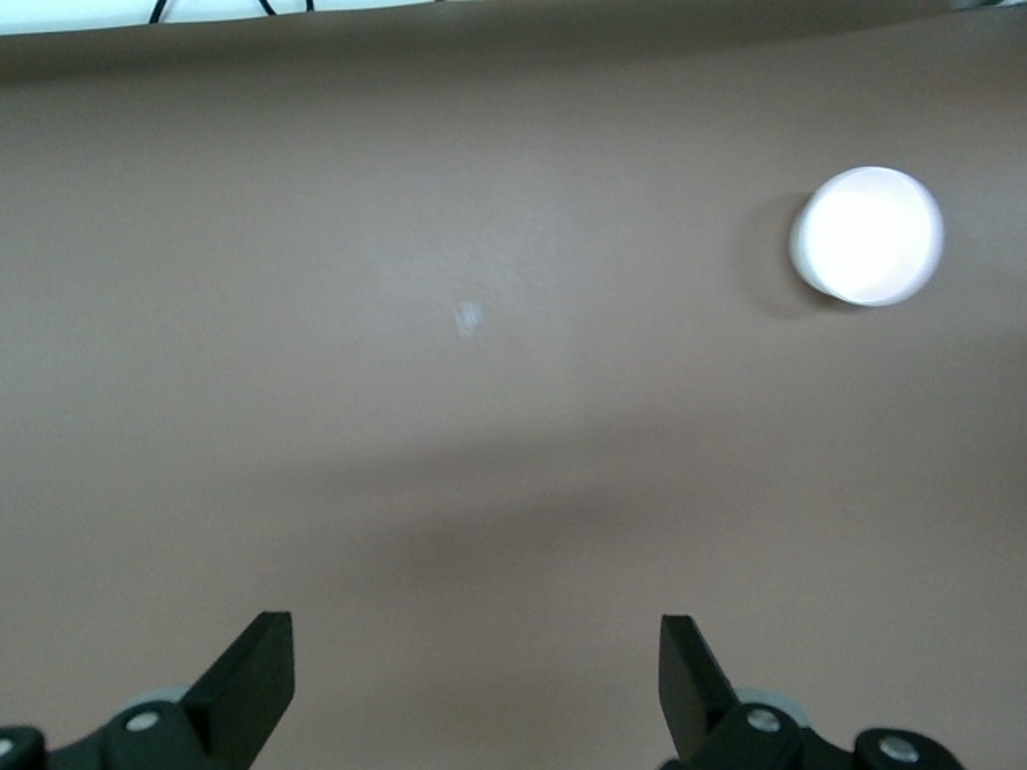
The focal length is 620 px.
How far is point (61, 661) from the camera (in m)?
0.59
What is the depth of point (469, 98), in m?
0.56
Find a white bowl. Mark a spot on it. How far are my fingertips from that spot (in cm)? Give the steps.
Where the fingertips would meet: at (479, 627), depth ≈ 16.4 cm
White bowl: at (868, 236), depth ≈ 57.8 cm
Ahead = object depth - fingertip depth = 57.8 - 16.4 = 41.4 cm
Right of the fingertips ≈ 33.8 cm
Down from the fingertips ≈ -20.8 cm
Total distance = √(ahead² + right² + down²) = √(41.4² + 33.8² + (-20.8)²) = 57.4 cm
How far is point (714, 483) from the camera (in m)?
0.60
